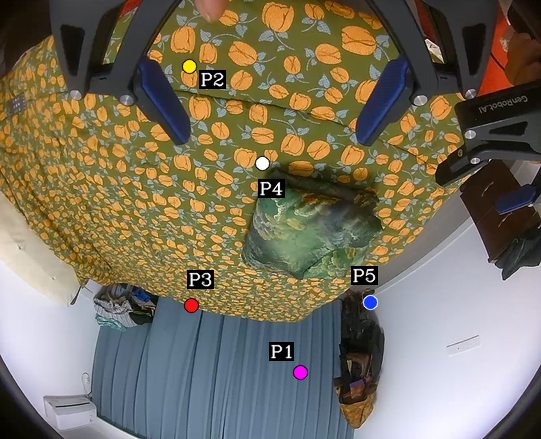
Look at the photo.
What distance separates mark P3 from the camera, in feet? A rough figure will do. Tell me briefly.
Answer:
5ft or so.
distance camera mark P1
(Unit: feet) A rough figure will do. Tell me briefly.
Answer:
Around 6ft.
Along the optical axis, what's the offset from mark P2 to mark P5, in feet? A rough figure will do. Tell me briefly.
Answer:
About 6ft further away.
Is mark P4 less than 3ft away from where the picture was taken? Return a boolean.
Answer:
true
